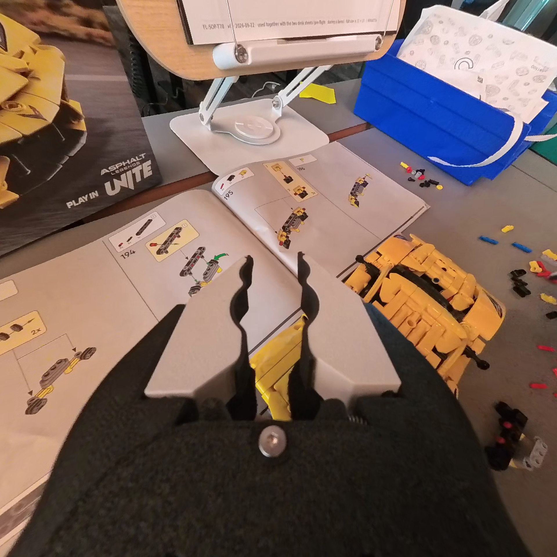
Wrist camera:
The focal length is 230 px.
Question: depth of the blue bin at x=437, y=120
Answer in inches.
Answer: 14.9 inches

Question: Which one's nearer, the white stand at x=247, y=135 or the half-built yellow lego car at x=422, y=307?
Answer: the half-built yellow lego car

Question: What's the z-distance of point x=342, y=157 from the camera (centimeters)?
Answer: 38.4 centimeters

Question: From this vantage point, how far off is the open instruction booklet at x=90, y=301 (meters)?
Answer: 0.203 meters

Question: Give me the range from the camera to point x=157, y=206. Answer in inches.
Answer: 10.0 inches

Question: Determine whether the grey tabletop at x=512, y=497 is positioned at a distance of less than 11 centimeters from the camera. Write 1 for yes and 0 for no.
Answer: 0

